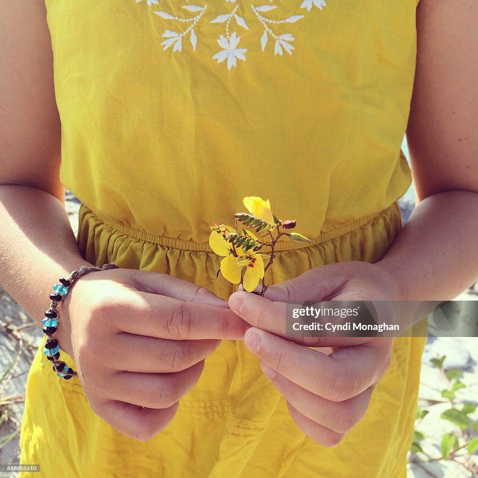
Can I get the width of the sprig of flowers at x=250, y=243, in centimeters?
4.2
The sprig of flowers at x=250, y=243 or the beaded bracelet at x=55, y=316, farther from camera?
beaded bracelet
